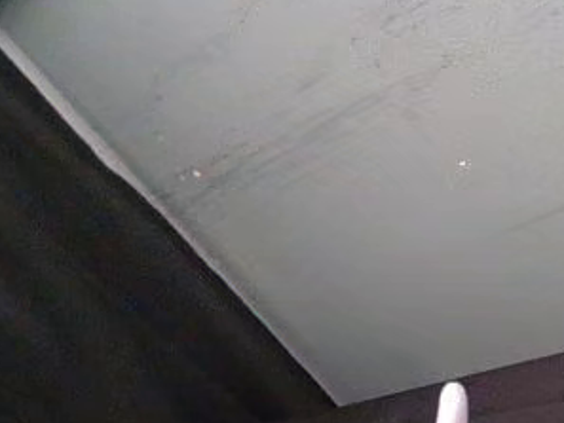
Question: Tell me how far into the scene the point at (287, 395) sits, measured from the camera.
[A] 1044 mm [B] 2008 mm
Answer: A

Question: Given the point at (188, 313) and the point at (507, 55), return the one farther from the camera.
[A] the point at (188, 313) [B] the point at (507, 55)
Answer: A

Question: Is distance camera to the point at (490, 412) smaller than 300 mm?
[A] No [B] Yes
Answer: A

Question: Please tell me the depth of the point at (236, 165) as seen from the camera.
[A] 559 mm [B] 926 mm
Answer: B

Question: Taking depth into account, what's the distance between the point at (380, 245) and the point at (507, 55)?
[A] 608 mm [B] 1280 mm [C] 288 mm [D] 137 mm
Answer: C

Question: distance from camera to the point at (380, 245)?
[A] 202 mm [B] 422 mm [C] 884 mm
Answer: C

